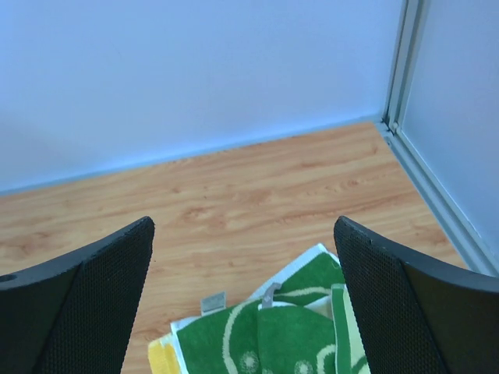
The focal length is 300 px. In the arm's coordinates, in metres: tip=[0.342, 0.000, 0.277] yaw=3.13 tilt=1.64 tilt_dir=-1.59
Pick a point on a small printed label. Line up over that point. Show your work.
Small printed label: pixel (214, 303)
Where the gripper would land: (286, 357)
Gap right in the image: about -0.080 m
Gap up in the image: about 0.061 m
Image right, in the arm's axes = (cos(yaw), sin(yaw)) = (cos(3.13), sin(3.13)) = (-1.000, 0.012)
Image up, in the arm's axes = (-sin(yaw), cos(yaw)) = (-0.012, -1.000)
Move = gap right * image right + gap up * image up = -0.080 * (-1.000, 0.012) + 0.061 * (-0.012, -1.000) = (0.079, -0.062) m
Target = tip + move = (0.342, 0.000) + (0.079, -0.062) = (0.421, -0.062) m
Length of the move = sqrt(0.079^2 + (-0.062)^2) = 0.100 m
Already lined up (within 0.02 m)? 0.100 >= 0.02, so no
